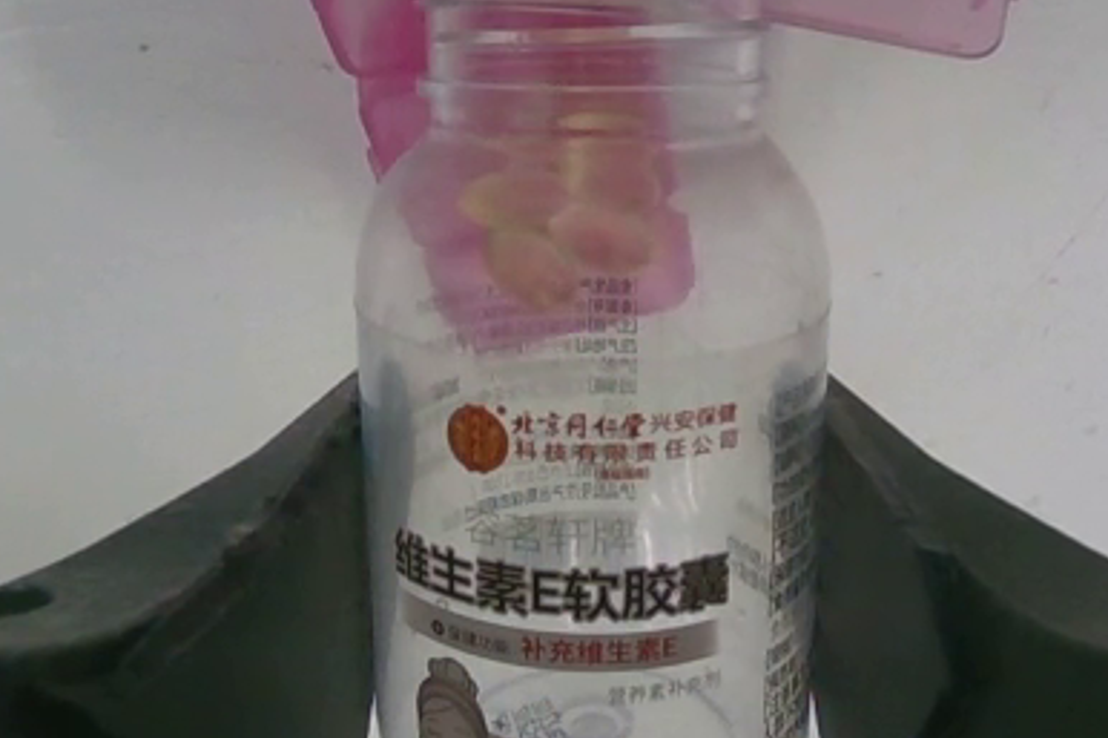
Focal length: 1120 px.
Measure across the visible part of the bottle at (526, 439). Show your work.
Actual span ≈ 4.6 cm
Edge pixels: (365, 439), (816, 439)
Span in pixels = 816 - 365 = 451 px
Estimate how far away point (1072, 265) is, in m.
0.23
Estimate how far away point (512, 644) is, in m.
0.10
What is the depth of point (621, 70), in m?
0.10
